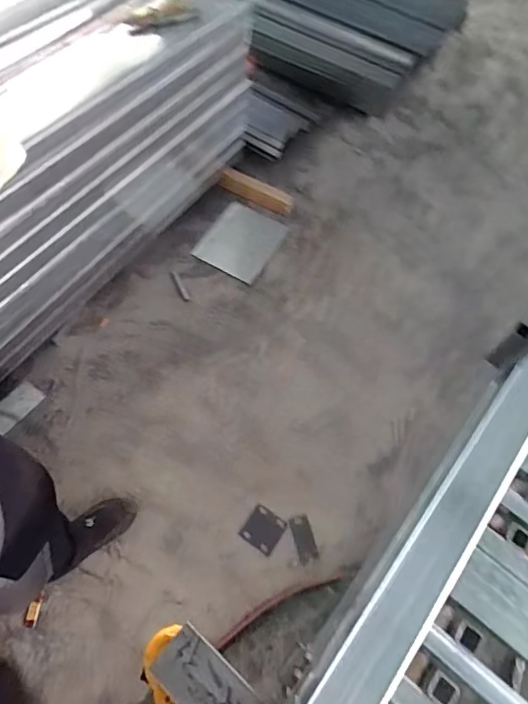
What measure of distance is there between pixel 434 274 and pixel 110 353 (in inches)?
46.00

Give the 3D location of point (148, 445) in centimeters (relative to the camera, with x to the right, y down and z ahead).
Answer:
(-33.8, 27.1, 136.7)

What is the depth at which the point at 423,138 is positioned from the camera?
2.012 meters

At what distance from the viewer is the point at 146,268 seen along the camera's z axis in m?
1.642

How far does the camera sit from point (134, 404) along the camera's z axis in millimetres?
1391

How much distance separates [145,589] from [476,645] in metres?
0.970

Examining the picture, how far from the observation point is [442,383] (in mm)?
1495

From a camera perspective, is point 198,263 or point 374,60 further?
point 374,60

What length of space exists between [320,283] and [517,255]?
0.744 m

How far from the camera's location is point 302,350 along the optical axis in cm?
155.9

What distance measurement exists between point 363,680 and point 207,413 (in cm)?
108.0

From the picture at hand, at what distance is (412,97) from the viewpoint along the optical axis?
2.141 meters

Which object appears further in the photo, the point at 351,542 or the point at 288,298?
the point at 288,298

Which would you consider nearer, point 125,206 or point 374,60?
point 125,206

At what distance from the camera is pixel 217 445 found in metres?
1.398

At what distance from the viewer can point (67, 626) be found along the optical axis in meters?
1.151

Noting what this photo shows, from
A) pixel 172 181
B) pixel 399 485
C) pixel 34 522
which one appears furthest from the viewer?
pixel 172 181

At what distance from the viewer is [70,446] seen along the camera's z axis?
1372mm

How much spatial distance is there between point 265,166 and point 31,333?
3.567ft

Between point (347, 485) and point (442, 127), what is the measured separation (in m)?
1.623

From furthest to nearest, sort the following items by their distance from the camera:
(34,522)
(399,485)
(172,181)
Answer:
(172,181) > (399,485) > (34,522)

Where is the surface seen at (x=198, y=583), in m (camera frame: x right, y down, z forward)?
(-0.170, 0.595, 1.206)

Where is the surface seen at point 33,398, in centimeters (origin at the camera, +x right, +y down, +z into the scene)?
(-65.0, 13.0, 132.2)
